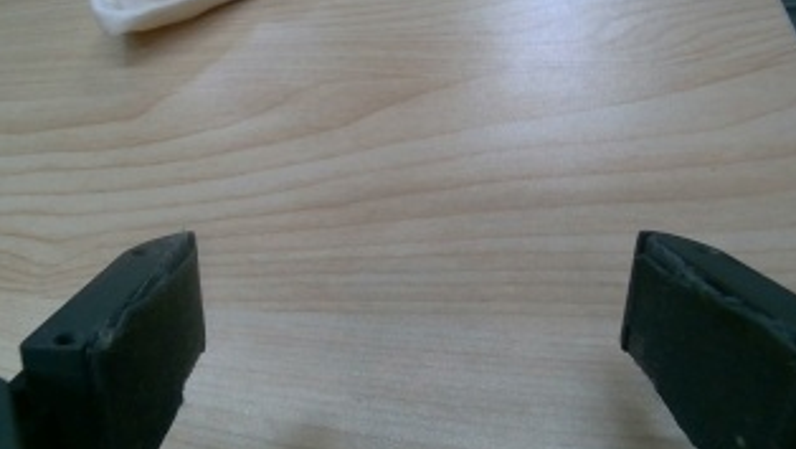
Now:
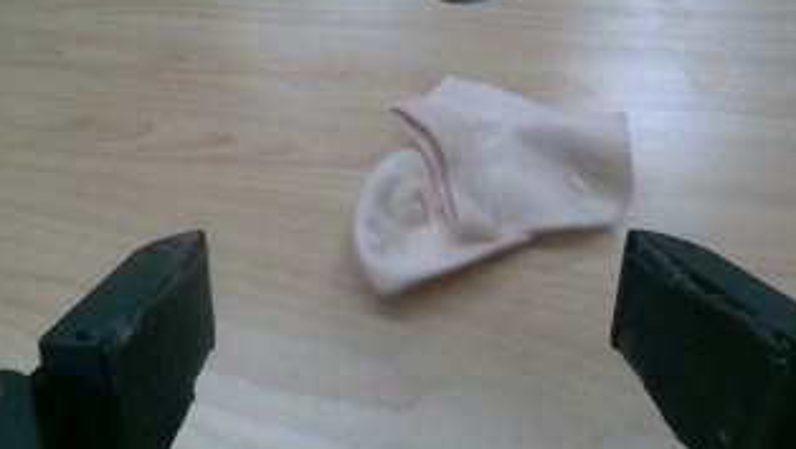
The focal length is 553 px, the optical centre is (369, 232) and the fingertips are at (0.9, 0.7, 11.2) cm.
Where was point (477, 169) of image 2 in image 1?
out of view
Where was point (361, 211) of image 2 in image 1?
out of view
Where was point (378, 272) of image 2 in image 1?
[111, 17]
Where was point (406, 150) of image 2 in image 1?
out of view
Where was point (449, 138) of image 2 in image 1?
out of view
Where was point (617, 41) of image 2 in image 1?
out of view
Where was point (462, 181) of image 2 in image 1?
out of view
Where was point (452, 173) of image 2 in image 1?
out of view
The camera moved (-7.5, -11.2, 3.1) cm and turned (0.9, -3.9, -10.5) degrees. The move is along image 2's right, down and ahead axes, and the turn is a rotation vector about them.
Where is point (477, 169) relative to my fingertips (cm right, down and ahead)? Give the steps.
Same point in image 1: out of view, so can't triangulate
Depth by eye: about 22.1 cm
Right of the camera = (x - centre x) * depth / focal length = (477 - 369) * 22.1 / 553 = 4.3 cm
Down from the camera = (y - centre y) * depth / focal length = (169 - 232) * 22.1 / 553 = -2.5 cm
From the fingertips = (right, down, depth) - fingertips = (4.3, -2.5, 22.1) - (0.9, 0.7, 11.2) = (3.4, -3.2, 10.9) cm
Is that point where the fingertips would close? no
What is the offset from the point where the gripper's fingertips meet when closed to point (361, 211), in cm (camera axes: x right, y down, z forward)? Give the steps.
Same point in image 1: out of view, so can't triangulate
Depth by eye: about 21.3 cm
Right of the camera = (x - centre x) * depth / focal length = (361 - 369) * 21.3 / 553 = -0.3 cm
Down from the camera = (y - centre y) * depth / focal length = (211 - 232) * 21.3 / 553 = -0.8 cm
From the fingertips = (right, down, depth) - fingertips = (-0.3, -0.8, 21.3) - (0.9, 0.7, 11.2) = (-1.2, -1.5, 10.1) cm
Is that point where the fingertips would close? no
